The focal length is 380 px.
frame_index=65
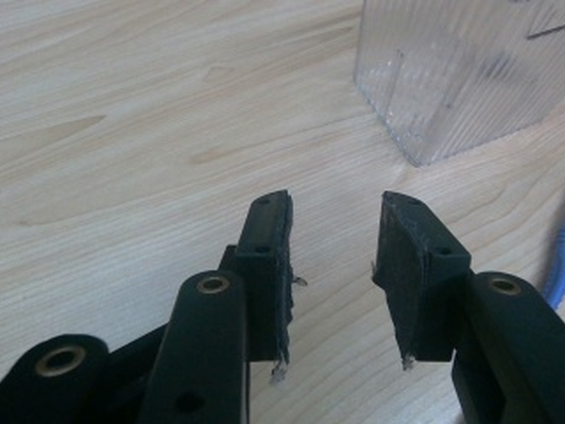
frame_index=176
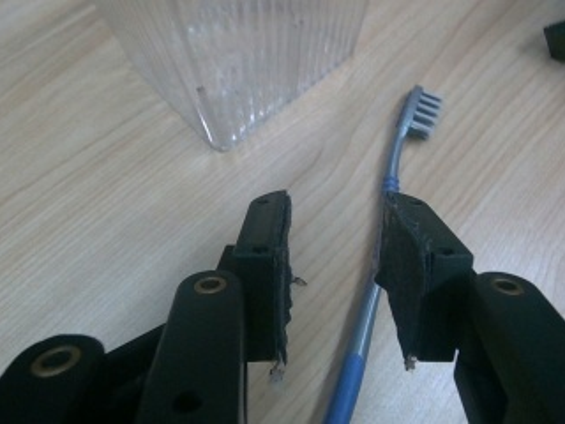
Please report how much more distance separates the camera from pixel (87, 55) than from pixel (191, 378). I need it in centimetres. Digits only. 16.2
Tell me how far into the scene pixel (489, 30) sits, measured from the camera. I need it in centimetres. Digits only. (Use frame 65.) 13.3
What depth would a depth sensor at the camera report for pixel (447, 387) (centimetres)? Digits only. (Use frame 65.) 16.2
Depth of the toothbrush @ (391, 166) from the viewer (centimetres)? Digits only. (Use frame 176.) 17.9
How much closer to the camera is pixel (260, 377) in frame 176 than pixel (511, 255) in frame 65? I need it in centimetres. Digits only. 3.5
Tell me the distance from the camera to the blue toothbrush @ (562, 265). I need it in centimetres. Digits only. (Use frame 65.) 17.8
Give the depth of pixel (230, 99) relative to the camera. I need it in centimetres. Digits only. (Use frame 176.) 16.1
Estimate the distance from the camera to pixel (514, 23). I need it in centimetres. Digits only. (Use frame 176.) 22.0
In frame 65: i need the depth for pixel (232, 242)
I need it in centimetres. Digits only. 19.3
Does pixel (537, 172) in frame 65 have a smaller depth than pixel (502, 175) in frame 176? nope
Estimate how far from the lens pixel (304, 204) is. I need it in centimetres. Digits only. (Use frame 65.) 20.4
